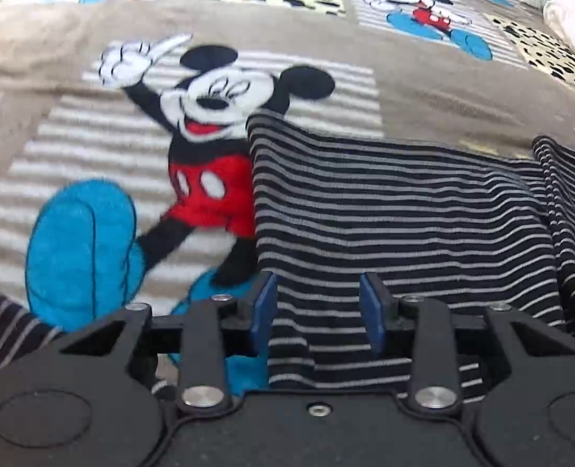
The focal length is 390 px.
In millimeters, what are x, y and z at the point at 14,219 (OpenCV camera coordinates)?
(-188, -4, 222)

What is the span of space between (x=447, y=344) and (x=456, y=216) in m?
0.22

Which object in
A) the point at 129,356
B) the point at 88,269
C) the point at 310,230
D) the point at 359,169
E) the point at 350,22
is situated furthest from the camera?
the point at 350,22

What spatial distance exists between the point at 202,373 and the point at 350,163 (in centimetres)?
24.1

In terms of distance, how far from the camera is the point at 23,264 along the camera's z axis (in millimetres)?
205

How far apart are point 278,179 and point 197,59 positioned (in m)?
0.20

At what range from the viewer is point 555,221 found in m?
0.26

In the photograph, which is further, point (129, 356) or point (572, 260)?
point (572, 260)

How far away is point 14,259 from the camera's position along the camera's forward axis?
204 millimetres

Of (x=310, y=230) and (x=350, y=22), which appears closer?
(x=310, y=230)

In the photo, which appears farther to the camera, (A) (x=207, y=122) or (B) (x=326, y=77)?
(B) (x=326, y=77)

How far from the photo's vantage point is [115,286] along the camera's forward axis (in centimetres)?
20.9

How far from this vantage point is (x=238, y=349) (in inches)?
3.95

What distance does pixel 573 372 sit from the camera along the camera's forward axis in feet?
0.18

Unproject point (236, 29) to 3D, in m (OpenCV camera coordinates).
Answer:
(-0.067, -0.244, 0.428)

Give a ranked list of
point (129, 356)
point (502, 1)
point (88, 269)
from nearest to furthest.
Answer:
1. point (129, 356)
2. point (88, 269)
3. point (502, 1)

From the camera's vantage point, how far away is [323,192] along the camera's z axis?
0.869ft

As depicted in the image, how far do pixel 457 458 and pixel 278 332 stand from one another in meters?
0.15

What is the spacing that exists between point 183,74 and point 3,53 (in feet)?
0.84

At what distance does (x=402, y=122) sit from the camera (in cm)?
34.7

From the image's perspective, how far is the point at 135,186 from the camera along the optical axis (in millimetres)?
257

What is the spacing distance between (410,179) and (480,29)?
1.688 ft

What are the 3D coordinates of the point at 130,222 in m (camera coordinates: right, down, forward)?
(-0.101, -0.005, 0.238)
